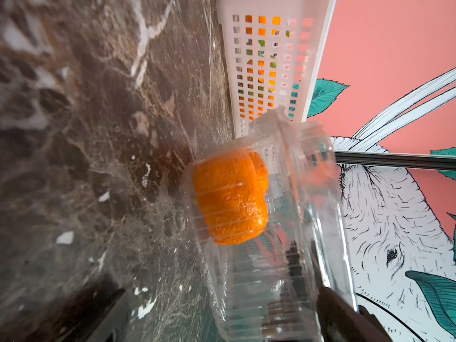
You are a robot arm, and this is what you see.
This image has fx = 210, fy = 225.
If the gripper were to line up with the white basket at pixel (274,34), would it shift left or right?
right
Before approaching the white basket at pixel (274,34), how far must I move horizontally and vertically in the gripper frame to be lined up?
right 2.1 in and up 4.6 in
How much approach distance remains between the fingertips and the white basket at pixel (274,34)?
7.3 in
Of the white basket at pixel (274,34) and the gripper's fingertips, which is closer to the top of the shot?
the white basket at pixel (274,34)
